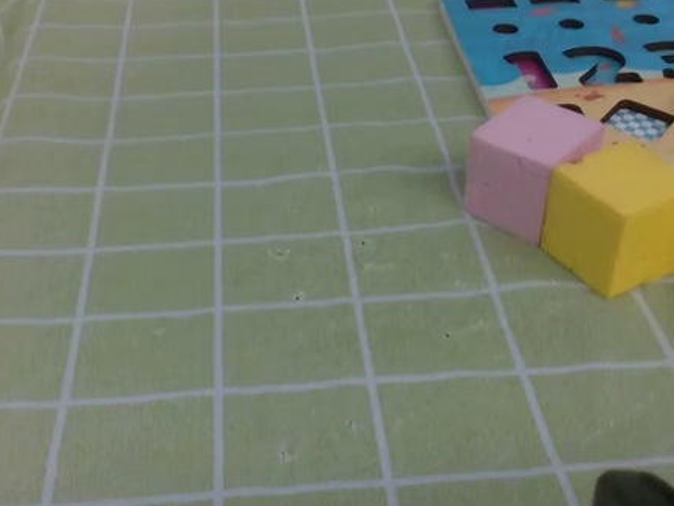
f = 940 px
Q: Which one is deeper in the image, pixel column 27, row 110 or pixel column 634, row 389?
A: pixel column 27, row 110
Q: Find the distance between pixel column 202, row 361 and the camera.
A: approx. 31.2 centimetres
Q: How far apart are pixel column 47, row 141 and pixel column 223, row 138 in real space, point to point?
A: approx. 7.9 centimetres
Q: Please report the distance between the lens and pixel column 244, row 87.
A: approx. 46.7 centimetres
